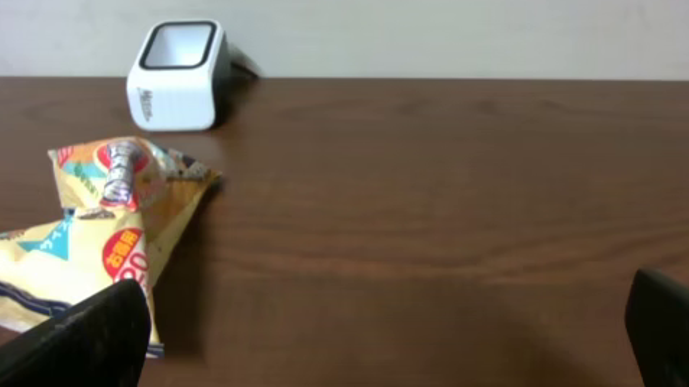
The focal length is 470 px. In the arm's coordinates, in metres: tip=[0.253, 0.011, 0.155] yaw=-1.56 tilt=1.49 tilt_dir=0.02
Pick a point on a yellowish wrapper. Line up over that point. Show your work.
Yellowish wrapper: at (23, 273)
Spot straight below the gripper: below the picture
Offset right in the picture: about -0.177 m
Offset up in the picture: about 0.099 m
Picture right, in the arm's axes = (cos(yaw), sin(yaw)) = (cos(-1.56), sin(-1.56)) = (0.011, -1.000)
Picture up, in the arm's axes = (-sin(yaw), cos(yaw)) = (1.000, 0.011)
Move = offset right * picture right + offset up * picture up = -0.177 * (0.011, -1.000) + 0.099 * (1.000, 0.011) = (0.097, 0.178) m
Goal = tip + move = (0.253, 0.011) + (0.097, 0.178) = (0.350, 0.189) m
Distance to move = sqrt(0.097^2 + 0.178^2) = 0.203 m
Already lined up (within 0.02 m)? 0.203 >= 0.02, so no
